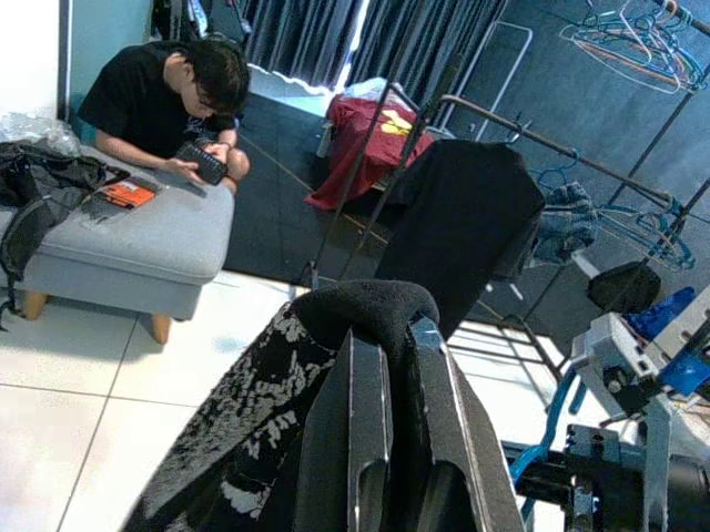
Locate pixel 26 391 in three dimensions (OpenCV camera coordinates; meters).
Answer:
(-0.749, 0.289, 1.011)

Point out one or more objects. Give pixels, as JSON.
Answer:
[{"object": "clothes rail", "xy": [546, 143]}]

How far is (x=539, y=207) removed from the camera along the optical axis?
1.09m

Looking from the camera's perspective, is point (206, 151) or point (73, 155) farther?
point (206, 151)

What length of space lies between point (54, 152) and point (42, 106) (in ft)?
0.87

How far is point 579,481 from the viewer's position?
229 mm

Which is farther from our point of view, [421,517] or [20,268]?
[20,268]

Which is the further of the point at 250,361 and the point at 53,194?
the point at 53,194

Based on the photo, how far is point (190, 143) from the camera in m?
1.34

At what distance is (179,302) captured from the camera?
3.835 ft

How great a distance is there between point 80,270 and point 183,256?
23.1 cm

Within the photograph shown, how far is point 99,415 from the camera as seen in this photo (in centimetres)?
103.4

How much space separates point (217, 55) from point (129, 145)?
364 mm

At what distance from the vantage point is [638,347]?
25.7 cm

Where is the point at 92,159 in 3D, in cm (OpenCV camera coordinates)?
(-66.8, -26.3, 112.9)

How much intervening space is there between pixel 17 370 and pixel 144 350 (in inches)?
10.88

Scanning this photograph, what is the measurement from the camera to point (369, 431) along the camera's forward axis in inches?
2.62

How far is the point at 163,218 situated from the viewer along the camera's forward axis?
46.05 inches
